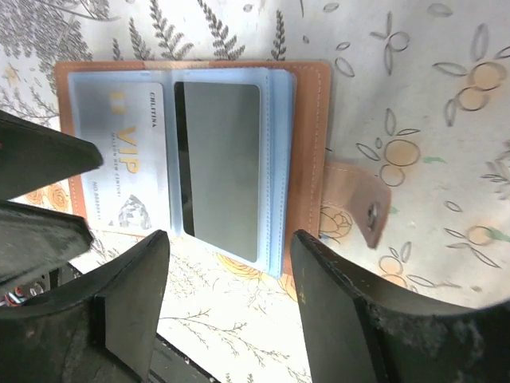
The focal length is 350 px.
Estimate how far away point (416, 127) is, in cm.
13.2
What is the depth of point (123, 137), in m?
0.194
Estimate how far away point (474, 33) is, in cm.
11.4
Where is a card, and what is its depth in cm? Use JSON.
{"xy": [116, 108], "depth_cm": 19.0}
